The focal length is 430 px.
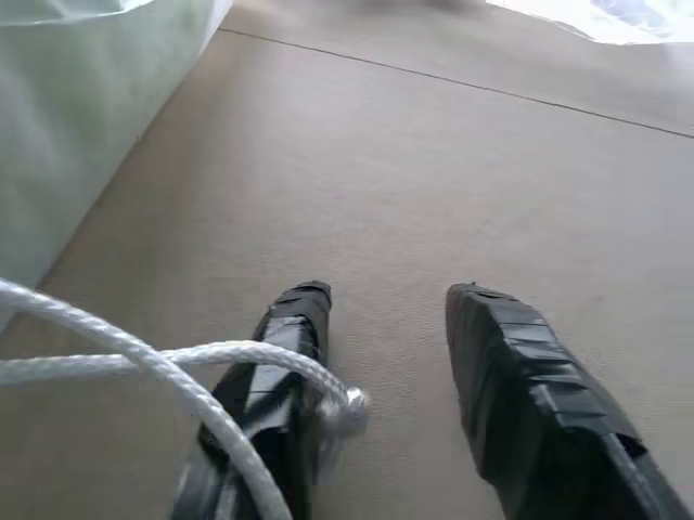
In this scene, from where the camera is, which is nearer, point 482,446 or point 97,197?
point 482,446

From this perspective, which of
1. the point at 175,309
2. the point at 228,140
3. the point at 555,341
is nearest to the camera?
the point at 555,341

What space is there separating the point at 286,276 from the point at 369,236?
3.0 centimetres

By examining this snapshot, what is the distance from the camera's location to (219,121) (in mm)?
156

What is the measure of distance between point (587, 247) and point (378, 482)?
107 millimetres

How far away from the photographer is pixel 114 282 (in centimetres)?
10.6

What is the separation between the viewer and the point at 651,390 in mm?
110

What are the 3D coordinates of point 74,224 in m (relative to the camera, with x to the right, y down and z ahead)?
(-0.071, -0.009, 0.112)

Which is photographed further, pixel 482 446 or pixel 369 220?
pixel 369 220

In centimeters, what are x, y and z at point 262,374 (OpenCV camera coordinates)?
(-1.1, 1.6, 6.1)

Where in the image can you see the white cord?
[164, 363]

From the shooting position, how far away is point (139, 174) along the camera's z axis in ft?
0.43

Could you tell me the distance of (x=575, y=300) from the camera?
12.6 cm

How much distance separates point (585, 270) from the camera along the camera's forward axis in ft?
0.44

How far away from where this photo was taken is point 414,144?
16.7 centimetres

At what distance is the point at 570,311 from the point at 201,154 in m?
0.13

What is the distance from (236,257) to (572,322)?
96 millimetres

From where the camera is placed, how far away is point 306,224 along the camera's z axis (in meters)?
0.13
